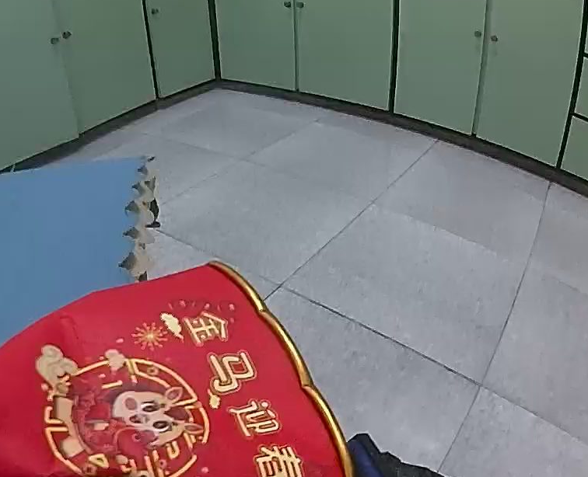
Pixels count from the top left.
Tell me the distance from the viewpoint to the point at (108,154). Answer in a sentence. Answer: The depth of the point at (108,154) is 5.6 ft.
What distance separates the point at (127,179) from the camera? Answer in a sentence. Answer: The point at (127,179) appears at a camera distance of 1.3 ft.
what depth is the point at (204,28) at
Answer in a sentence. Answer: From where the picture was taken, the point at (204,28) is about 7.3 ft away.
Which lies at a shorter distance from the camera: the point at (73,371) or the point at (355,349)? Answer in a sentence. Answer: In the comparison between the point at (73,371) and the point at (355,349), the closer to the camera is the point at (73,371).
